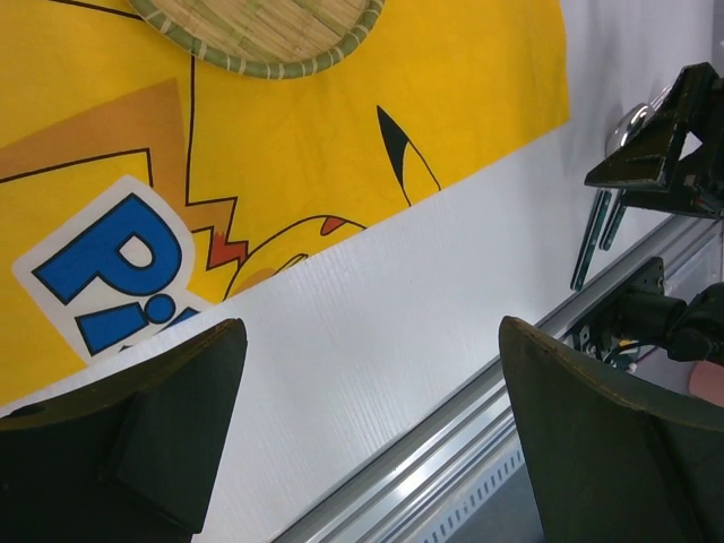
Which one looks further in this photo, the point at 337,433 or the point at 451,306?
the point at 451,306

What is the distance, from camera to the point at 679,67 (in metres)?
0.541

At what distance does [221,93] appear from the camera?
9.85 inches

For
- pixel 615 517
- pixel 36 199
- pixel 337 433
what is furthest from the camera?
pixel 337 433

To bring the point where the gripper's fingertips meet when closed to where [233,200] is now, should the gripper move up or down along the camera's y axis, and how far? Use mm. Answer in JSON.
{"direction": "up", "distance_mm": 62}

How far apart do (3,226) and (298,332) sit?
174mm

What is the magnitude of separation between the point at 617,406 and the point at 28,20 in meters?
0.270

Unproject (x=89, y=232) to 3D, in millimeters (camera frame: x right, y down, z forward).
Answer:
(-145, -21, 228)

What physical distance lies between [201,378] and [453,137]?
0.300 metres

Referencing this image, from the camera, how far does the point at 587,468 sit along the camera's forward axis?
8.7cm

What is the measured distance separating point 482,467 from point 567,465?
40.8cm

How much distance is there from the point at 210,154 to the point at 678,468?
0.254 meters

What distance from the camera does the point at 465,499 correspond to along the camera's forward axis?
46.0cm

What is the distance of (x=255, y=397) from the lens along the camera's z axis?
0.994 feet

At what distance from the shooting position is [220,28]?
0.761 feet

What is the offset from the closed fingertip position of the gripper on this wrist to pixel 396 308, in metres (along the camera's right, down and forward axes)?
(0.022, 0.010, 0.210)

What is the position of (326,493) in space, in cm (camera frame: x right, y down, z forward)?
(-3.4, 18.1, 35.8)

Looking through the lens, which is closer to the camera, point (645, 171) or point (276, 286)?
point (276, 286)

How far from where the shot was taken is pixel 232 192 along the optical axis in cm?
26.6

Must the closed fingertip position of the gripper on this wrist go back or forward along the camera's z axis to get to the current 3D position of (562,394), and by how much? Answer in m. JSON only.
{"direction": "back", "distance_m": 0.050}

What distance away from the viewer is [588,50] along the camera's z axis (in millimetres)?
433

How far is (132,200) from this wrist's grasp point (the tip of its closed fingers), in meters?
0.165

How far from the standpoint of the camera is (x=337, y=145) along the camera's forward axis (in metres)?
0.299

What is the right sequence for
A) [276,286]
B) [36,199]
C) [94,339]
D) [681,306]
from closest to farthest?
[36,199], [94,339], [276,286], [681,306]

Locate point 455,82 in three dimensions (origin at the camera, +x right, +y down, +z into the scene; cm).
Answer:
(6.9, -15.0, 34.6)

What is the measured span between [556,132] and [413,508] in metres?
0.389
